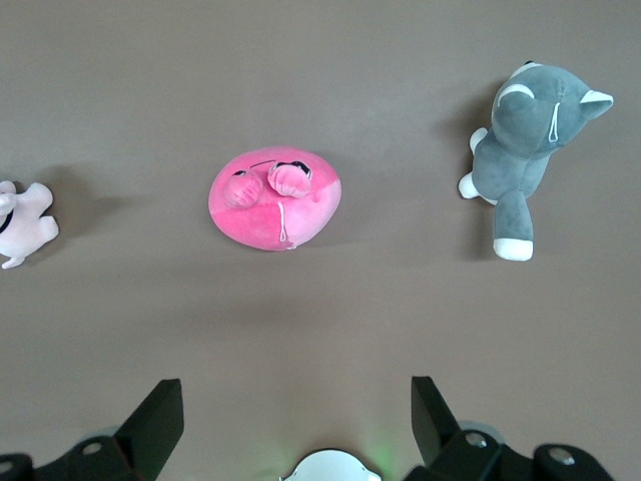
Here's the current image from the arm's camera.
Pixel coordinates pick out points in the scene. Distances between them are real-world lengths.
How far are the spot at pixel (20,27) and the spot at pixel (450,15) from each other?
about 66.6 centimeters

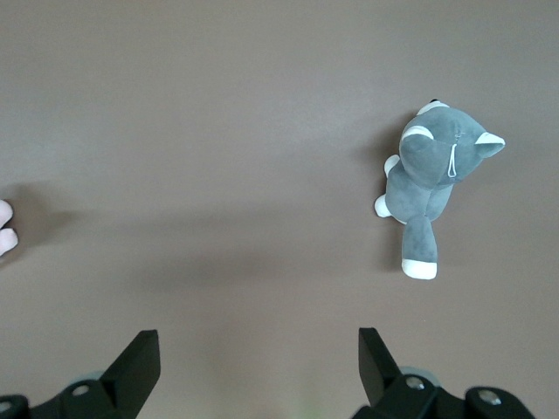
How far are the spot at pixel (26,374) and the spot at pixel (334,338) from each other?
about 62.6 centimeters

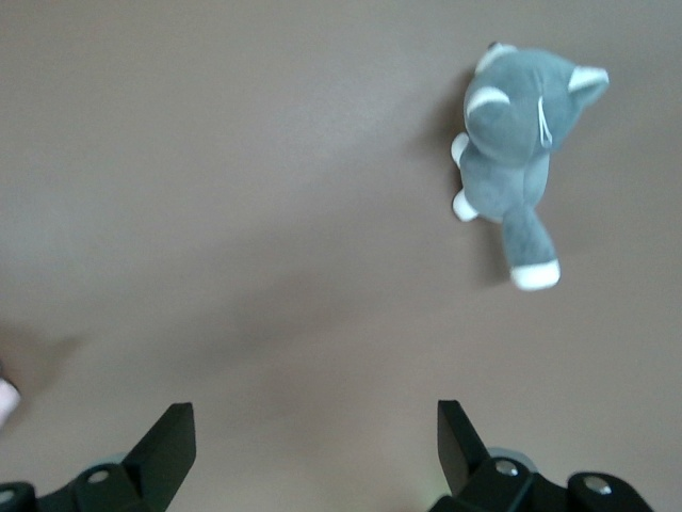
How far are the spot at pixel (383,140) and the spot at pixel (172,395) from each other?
about 47.3 centimeters

